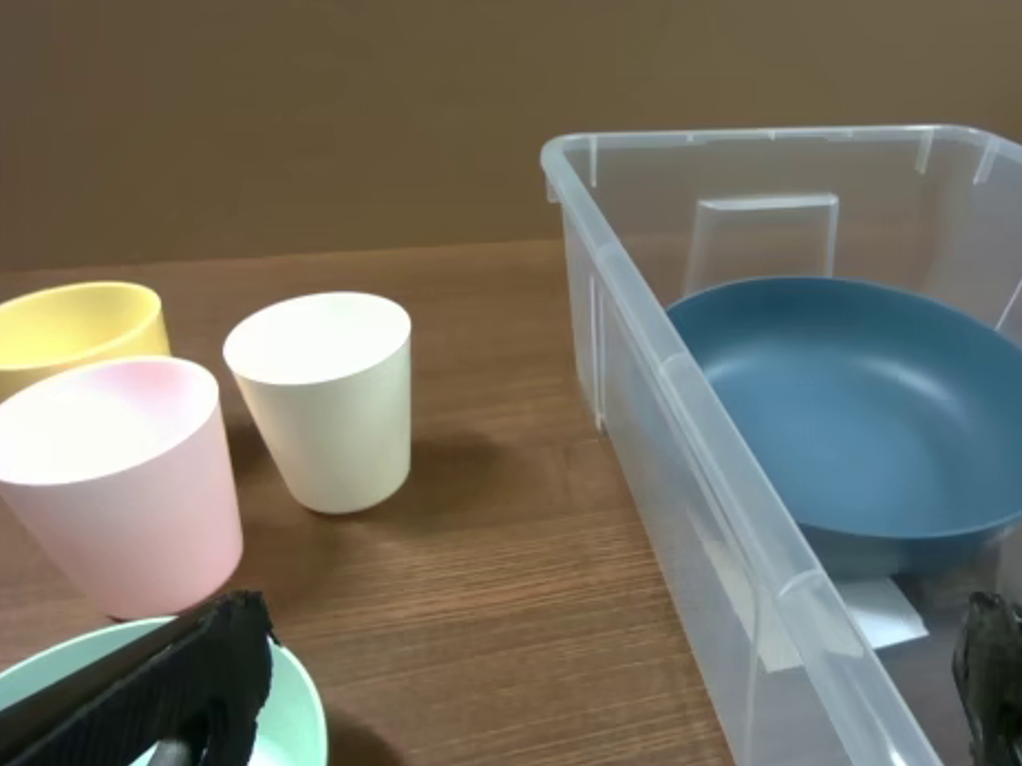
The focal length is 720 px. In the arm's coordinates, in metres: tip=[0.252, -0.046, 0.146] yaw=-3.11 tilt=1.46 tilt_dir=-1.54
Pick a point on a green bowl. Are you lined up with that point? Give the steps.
Green bowl: pixel (285, 736)
Going straight down, the gripper lands: below the image
Offset right in the image ≈ -0.099 m
Offset up in the image ≈ 0.065 m
Image right, in the arm's axes = (cos(yaw), sin(yaw)) = (cos(-3.11), sin(-3.11)) = (-1.000, -0.032)
Image up, in the arm's axes = (-sin(yaw), cos(yaw)) = (0.032, -1.000)
Move = offset right * image right + offset up * image up = -0.099 * (-1.000, -0.032) + 0.065 * (0.032, -1.000) = (0.101, -0.062) m
Goal = tip + move = (0.252, -0.046) + (0.101, -0.062) = (0.353, -0.108) m
Distance to move = sqrt(0.101^2 + (-0.062)^2) = 0.119 m
Lined up (within 0.02 m)? 0.119 >= 0.02, so no
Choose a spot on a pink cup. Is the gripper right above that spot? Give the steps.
Pink cup: pixel (98, 449)
Going straight down, the gripper lands: below the image
Offset right in the image ≈ -0.202 m
Offset up in the image ≈ 0.158 m
Image right, in the arm's axes = (cos(yaw), sin(yaw)) = (cos(-3.11), sin(-3.11)) = (-1.000, -0.032)
Image up, in the arm's axes = (-sin(yaw), cos(yaw)) = (0.032, -1.000)
Move = offset right * image right + offset up * image up = -0.202 * (-1.000, -0.032) + 0.158 * (0.032, -1.000) = (0.207, -0.152) m
Goal = tip + move = (0.252, -0.046) + (0.207, -0.152) = (0.459, -0.198) m
Distance to move = sqrt(0.207^2 + (-0.152)^2) = 0.257 m
Lined up (within 0.02 m)? 0.257 >= 0.02, so no
